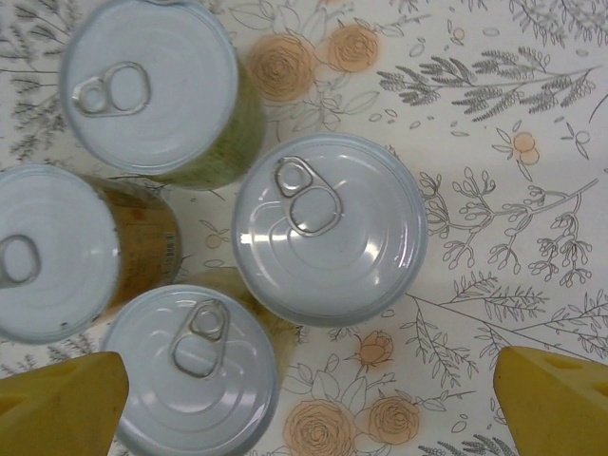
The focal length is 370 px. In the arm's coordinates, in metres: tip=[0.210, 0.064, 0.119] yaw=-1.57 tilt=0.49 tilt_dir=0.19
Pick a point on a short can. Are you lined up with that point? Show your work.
Short can: at (87, 242)
Going straight down, the gripper lands at: (322, 327)
Gap right in the image ≈ -0.094 m
Gap up in the image ≈ 0.033 m
Image right, in the arm's axes = (cos(yaw), sin(yaw)) = (cos(-1.57), sin(-1.57)) = (0.001, -1.000)
Image up, in the arm's axes = (-sin(yaw), cos(yaw)) = (1.000, 0.001)
Move = gap right × image right + gap up × image up = -0.094 × (0.001, -1.000) + 0.033 × (1.000, 0.001) = (0.033, 0.094) m
Target = tip + move = (0.210, 0.064) + (0.033, 0.094) = (0.243, 0.158) m
Length of the move = √(0.033² + 0.094²) = 0.100 m
Lined up (within 0.02 m)? 0.100 ≥ 0.02, so no
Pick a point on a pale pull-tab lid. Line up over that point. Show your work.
Pale pull-tab lid: at (20, 256)
Going straight down, the gripper lands at: (322, 327)
Gap right in the image ≈ -0.125 m
Gap up in the image ≈ 0.028 m
Image right, in the arm's axes = (cos(yaw), sin(yaw)) = (cos(-1.57), sin(-1.57)) = (0.001, -1.000)
Image up, in the arm's axes = (-sin(yaw), cos(yaw)) = (1.000, 0.001)
Move = gap right × image right + gap up × image up = -0.125 × (0.001, -1.000) + 0.028 × (1.000, 0.001) = (0.028, 0.125) m
Target = tip + move = (0.210, 0.064) + (0.028, 0.125) = (0.238, 0.189) m
Length of the move = √(0.028² + 0.125²) = 0.128 m
Lined up already (within 0.02 m)? 0.128 ≥ 0.02, so no
